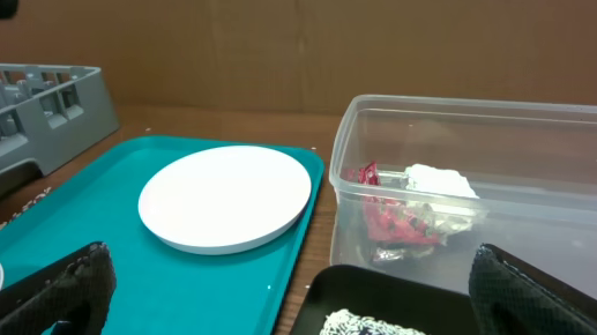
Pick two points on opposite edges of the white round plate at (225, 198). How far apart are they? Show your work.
True span ≈ 17.9 cm
Opposite edges: (141, 217), (310, 183)
Apparent span = √((310 − 141)² + (217 − 183)²) = 172 px
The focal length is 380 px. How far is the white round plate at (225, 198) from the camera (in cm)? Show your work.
Distance from the camera = focal length × true span / apparent span = 380 × 17.9 / 172 = 39.5 cm
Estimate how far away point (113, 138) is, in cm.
60.0
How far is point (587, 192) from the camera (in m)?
0.40
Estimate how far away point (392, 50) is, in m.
0.56
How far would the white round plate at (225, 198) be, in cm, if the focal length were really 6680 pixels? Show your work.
Distance from the camera = focal length × true span / apparent span = 6680 × 17.9 / 172 = 695.2 cm
